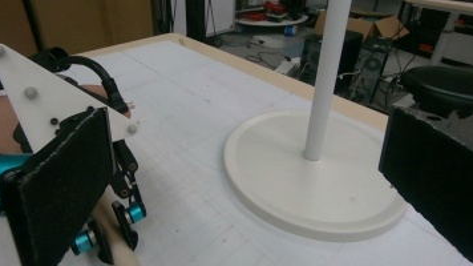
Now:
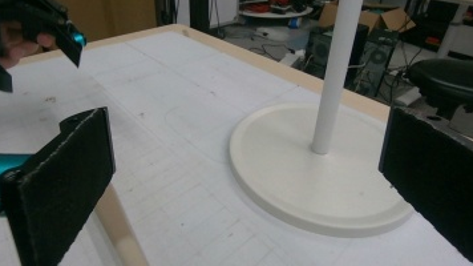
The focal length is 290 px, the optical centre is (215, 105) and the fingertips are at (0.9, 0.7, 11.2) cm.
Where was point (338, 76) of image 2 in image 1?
[328, 82]
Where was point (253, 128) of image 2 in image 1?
[247, 135]
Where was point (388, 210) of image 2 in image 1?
[378, 215]
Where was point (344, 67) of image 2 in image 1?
[334, 73]
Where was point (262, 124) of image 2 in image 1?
[256, 131]
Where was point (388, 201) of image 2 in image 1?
[378, 206]
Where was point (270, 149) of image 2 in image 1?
[263, 156]
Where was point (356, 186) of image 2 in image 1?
[347, 192]
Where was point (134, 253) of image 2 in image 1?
[128, 258]
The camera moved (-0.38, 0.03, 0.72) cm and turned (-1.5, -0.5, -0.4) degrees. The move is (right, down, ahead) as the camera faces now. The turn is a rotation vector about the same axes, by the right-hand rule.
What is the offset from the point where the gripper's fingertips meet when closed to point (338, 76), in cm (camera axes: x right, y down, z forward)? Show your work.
Same point in image 1: (328, 82)
Lens distortion: small
With the camera's turn undone = (328, 82) rotated by (1.5, 0.5, 0.4) degrees = (331, 75)
Disparity in x = 331 - 338 = -7 px, too small to triangulate
Depth: about 28.0 cm
Right of the camera = (x - centre x) * depth / focal length = (338 - 215) * 28.0 / 290 = 11.9 cm
Down from the camera = (y - centre y) * depth / focal length = (76 - 105) * 28.0 / 290 = -2.8 cm
Offset = (right, down, depth) - fingertips = (11.9, -2.8, 28.0) - (0.9, 0.7, 11.2) = (11.0, -3.5, 16.8) cm
Between the fingers? no
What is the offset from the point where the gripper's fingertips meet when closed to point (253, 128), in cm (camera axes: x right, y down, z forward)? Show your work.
Same point in image 1: (247, 135)
Lens distortion: small
With the camera's turn undone = (247, 135) rotated by (1.5, 0.5, 0.4) degrees = (249, 128)
Disparity in x = 249 - 253 = -4 px, too small to triangulate
Depth: about 36.3 cm
Right of the camera = (x - centre x) * depth / focal length = (253 - 215) * 36.3 / 290 = 4.8 cm
Down from the camera = (y - centre y) * depth / focal length = (128 - 105) * 36.3 / 290 = 2.9 cm
Offset = (right, down, depth) - fingertips = (4.8, 2.9, 36.3) - (0.9, 0.7, 11.2) = (3.9, 2.2, 25.1) cm
Between the fingers? no
